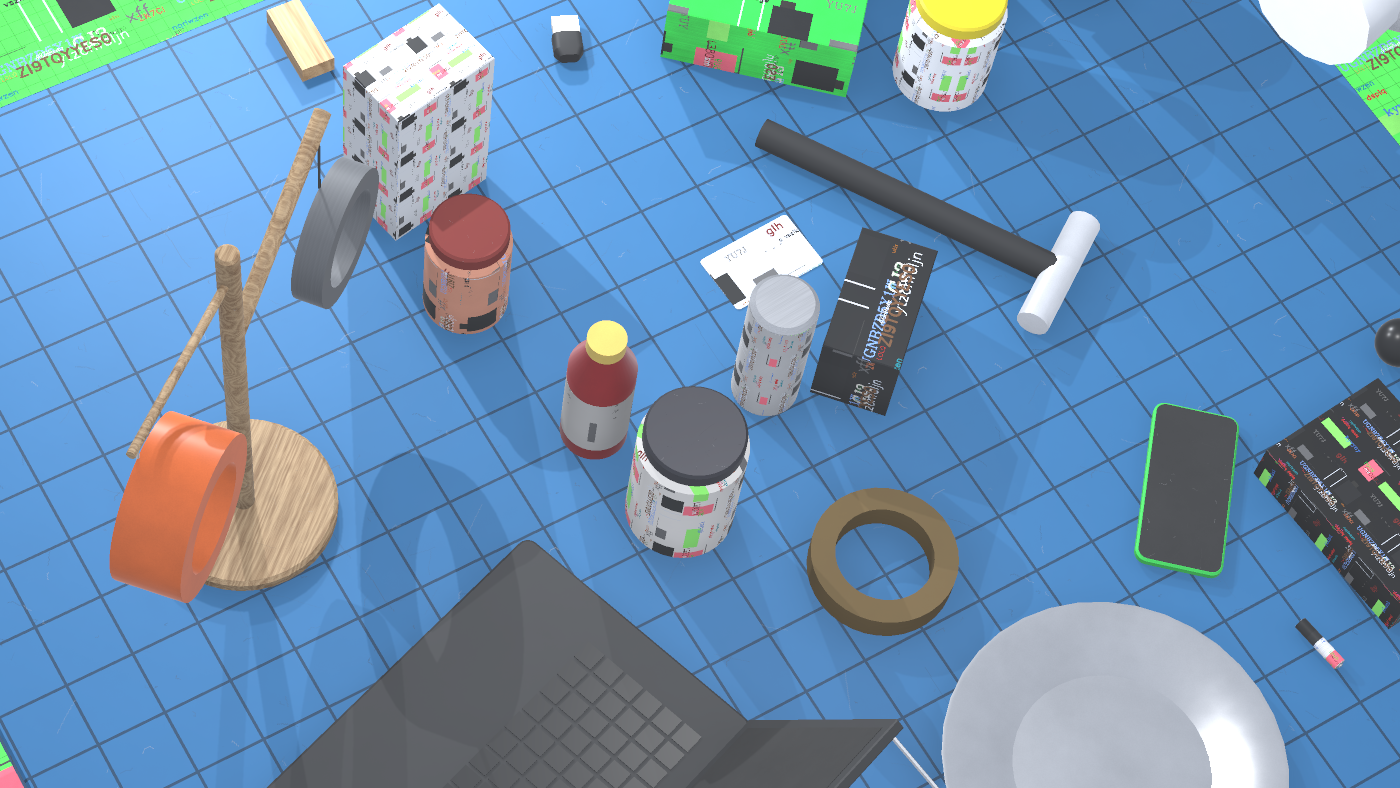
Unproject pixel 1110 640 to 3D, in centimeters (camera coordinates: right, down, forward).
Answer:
(31.0, 18.6, 226.4)

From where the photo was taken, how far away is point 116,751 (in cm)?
215.3

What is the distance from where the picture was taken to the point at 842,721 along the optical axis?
2084mm

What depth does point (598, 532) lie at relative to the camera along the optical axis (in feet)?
7.47

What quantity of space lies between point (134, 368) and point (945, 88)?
2.279ft

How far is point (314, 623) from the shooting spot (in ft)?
7.27

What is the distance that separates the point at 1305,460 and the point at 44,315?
0.98 m

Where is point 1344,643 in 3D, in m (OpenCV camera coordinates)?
(0.493, 0.191, 2.296)

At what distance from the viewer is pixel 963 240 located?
2.42 metres

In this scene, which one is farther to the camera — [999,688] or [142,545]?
[999,688]

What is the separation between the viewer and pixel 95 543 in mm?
2230

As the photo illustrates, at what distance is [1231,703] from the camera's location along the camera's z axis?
2.25m

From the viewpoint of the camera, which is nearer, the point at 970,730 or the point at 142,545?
the point at 142,545

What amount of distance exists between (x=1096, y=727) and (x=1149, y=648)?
3.02 inches

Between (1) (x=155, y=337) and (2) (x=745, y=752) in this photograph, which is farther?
(1) (x=155, y=337)

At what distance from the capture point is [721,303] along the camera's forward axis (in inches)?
93.95

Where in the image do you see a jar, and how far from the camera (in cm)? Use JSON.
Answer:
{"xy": [687, 472], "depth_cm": 216.1}

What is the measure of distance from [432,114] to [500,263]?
12.3 cm
